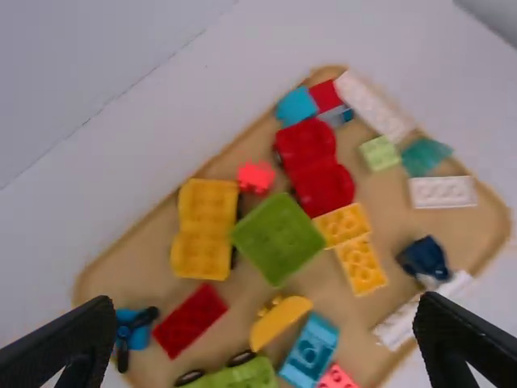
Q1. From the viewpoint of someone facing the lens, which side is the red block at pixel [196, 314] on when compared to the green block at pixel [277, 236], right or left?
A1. right

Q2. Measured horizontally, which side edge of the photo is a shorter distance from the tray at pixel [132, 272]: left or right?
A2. left

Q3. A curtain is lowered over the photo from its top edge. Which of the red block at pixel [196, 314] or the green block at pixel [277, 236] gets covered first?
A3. the green block

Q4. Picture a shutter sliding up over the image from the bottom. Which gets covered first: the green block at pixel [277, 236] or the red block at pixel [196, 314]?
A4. the red block

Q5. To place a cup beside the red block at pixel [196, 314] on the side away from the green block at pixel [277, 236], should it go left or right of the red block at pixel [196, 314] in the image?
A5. left

